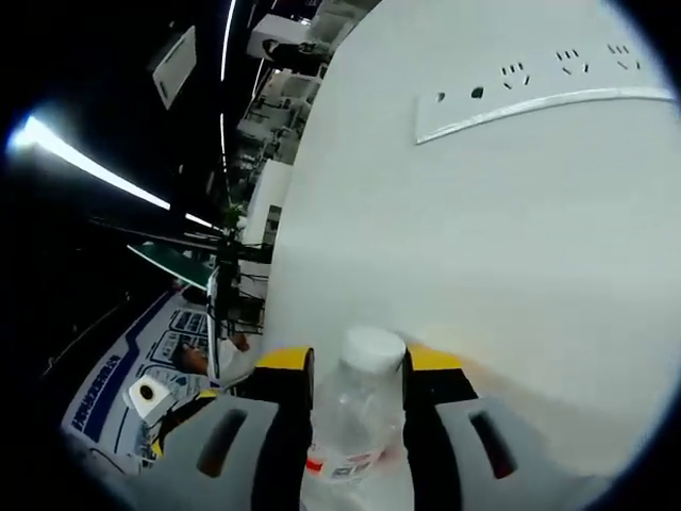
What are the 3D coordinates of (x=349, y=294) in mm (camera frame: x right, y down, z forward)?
(-4, 41, 194)

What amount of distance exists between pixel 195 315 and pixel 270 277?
153.45 inches

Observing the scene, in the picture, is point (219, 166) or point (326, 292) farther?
point (219, 166)

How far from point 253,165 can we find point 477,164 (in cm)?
529.2

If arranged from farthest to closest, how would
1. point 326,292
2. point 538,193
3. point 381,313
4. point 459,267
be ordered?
point 326,292
point 381,313
point 459,267
point 538,193

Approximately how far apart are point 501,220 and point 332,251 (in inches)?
7.03

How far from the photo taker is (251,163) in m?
4.453

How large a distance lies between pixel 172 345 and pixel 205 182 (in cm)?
352.3

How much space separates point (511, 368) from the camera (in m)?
0.067

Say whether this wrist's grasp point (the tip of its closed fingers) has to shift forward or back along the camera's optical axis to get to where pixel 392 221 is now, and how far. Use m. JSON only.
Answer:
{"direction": "forward", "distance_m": 0.034}

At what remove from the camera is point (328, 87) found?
454mm

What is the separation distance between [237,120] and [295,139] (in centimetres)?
155.4

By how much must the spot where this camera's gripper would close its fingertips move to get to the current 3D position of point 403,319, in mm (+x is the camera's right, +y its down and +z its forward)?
(20, -10, 4)

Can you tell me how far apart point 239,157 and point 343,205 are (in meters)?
5.200

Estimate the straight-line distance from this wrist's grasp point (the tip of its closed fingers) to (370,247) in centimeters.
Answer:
7.6

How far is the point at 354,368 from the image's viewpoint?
3.87 inches

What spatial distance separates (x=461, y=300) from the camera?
10.0cm

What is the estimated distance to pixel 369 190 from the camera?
0.642 feet

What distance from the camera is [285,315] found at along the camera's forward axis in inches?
14.25

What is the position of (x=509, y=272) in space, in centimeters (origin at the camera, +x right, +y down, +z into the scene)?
(6.8, 1.1, 8.1)

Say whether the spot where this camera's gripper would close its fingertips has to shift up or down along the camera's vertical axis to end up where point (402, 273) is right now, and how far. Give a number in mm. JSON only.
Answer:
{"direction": "up", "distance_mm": 39}

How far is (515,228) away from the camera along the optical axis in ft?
0.266

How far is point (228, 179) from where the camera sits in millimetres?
4305

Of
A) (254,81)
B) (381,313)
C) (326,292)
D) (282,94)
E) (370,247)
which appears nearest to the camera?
(381,313)

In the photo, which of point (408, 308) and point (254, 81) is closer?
point (408, 308)

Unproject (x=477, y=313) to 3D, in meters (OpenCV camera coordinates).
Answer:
(0.058, 0.031, 0.091)

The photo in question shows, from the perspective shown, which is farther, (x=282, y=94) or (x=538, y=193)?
(x=282, y=94)
